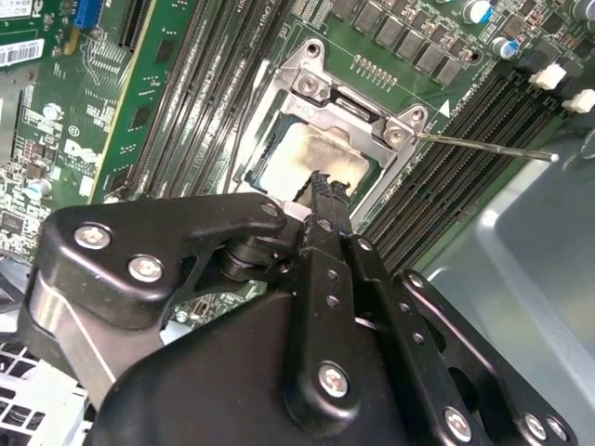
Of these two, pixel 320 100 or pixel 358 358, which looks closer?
pixel 358 358

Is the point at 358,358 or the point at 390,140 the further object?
the point at 390,140

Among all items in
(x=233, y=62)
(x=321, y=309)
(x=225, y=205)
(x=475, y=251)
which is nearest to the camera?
(x=321, y=309)

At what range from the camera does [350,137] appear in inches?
6.65

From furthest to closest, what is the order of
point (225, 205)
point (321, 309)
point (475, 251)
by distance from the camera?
point (475, 251)
point (225, 205)
point (321, 309)

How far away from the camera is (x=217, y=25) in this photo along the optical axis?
0.490ft

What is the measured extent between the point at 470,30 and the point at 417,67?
0.02m

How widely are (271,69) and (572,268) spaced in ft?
0.48

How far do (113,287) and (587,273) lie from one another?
16.1 centimetres

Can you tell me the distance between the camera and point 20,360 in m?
0.24

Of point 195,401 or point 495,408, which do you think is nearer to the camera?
point 195,401

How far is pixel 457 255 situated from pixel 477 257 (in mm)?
14

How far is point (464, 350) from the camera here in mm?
99

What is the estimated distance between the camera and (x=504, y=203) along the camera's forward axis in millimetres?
189

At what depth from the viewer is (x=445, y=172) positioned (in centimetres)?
18.3

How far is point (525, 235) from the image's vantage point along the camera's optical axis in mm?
171

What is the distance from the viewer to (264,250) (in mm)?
109

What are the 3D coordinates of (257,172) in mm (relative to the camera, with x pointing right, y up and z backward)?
(-19, 24, -180)

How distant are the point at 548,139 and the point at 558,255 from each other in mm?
59

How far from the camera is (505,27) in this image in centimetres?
14.8

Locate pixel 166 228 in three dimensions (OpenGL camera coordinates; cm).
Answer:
(-2.9, -0.2, -8.2)

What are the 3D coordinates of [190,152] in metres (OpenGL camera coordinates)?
(-0.051, 0.033, -0.179)

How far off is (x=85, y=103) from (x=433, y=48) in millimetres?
156
